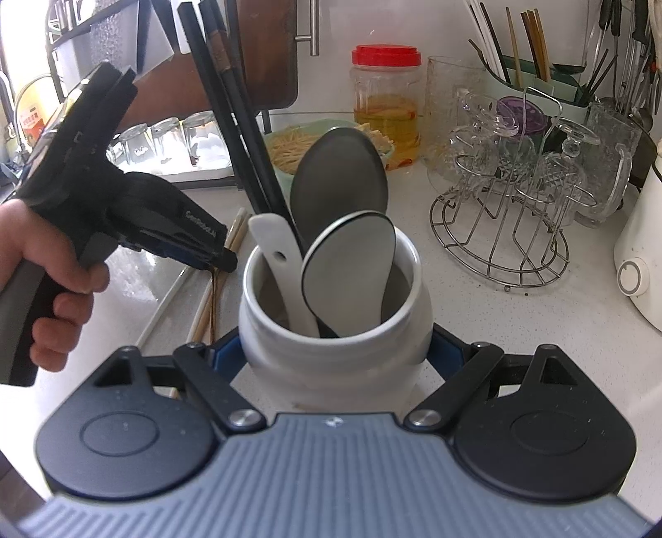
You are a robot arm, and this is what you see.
Seen from the camera, which is farther off, pixel x=265, y=42 or pixel x=325, y=373?
Pixel x=265, y=42.
Tell me how much more distant pixel x=450, y=282 is than pixel x=255, y=142.
Approx. 16.8 cm.
Tell me the distance from the viewpoint to pixel x=250, y=160.
Approx. 9.3 cm.
From the camera's viewpoint, is pixel x=322, y=181 closer in than pixel x=135, y=371?
No.
